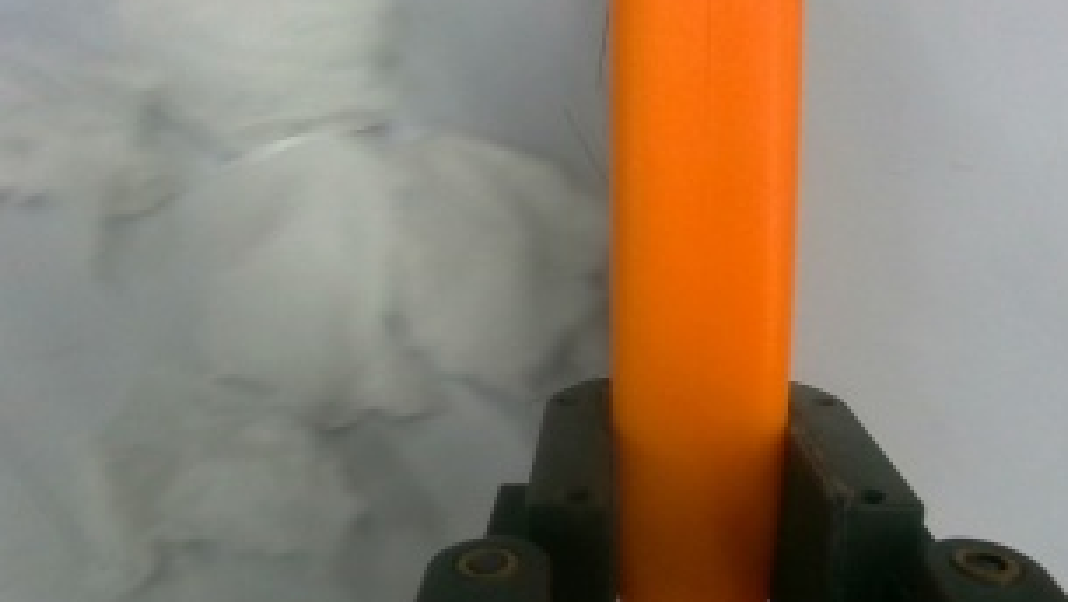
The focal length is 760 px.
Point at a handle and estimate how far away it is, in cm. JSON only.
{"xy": [705, 246], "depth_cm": 8.5}
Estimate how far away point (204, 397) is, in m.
0.143
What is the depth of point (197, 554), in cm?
14.4
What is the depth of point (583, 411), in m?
0.102
